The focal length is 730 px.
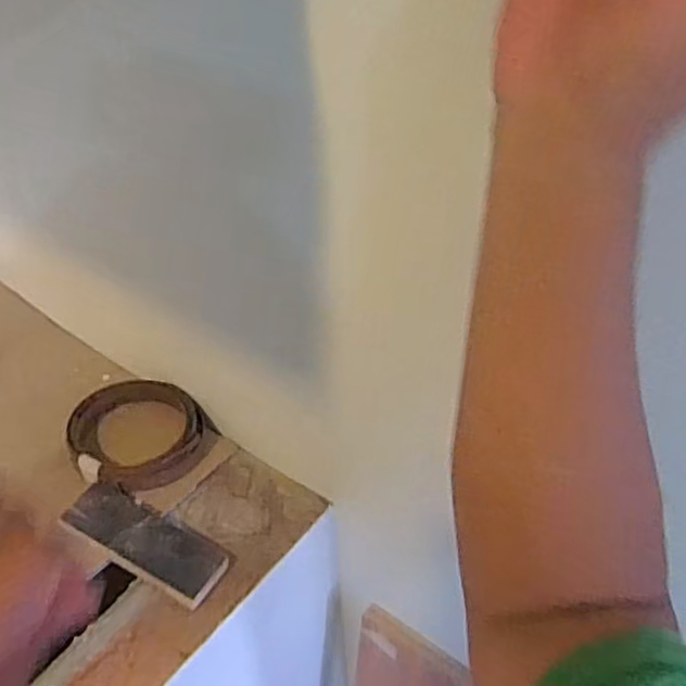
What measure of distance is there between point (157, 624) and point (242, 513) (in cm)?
14.1

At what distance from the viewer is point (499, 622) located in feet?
1.13

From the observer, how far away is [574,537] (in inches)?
12.94

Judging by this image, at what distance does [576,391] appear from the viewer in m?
0.31

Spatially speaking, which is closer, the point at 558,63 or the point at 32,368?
the point at 558,63

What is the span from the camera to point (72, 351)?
0.96 metres

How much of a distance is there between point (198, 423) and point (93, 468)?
12.2 centimetres

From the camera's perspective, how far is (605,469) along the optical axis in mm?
323

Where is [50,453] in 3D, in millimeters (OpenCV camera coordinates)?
(-322, 121, 805)

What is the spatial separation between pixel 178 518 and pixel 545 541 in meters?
0.53

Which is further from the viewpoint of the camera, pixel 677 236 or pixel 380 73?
pixel 380 73

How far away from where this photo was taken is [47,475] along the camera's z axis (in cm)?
77.6

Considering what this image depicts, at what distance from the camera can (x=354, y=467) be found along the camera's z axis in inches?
34.26

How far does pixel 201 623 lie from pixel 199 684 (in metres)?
0.06

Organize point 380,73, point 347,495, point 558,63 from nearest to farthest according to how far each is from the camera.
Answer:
1. point 558,63
2. point 380,73
3. point 347,495

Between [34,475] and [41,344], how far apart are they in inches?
10.06

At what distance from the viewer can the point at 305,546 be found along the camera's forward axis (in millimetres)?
767

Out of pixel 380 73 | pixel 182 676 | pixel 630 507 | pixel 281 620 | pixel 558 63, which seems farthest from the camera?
pixel 281 620

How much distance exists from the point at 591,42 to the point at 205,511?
2.164 feet

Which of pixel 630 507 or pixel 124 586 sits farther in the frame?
pixel 124 586

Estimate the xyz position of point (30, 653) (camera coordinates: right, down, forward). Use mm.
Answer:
(-99, 99, 233)

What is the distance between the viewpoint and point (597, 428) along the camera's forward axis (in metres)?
0.32

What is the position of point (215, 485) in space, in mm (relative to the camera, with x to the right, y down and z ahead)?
(-141, 158, 811)
